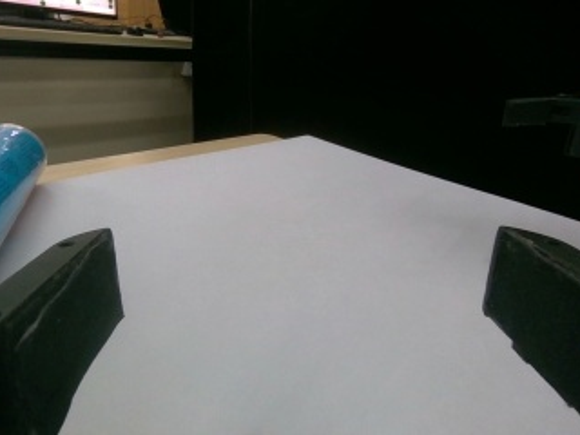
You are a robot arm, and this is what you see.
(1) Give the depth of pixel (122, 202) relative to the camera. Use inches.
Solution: 14.6in
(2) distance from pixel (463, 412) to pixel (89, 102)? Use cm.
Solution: 160.1cm
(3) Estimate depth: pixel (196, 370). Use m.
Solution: 0.209m
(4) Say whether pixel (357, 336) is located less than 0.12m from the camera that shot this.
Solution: no
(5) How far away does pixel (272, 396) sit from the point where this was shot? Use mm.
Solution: 203mm
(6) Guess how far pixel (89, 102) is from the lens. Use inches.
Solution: 57.1in
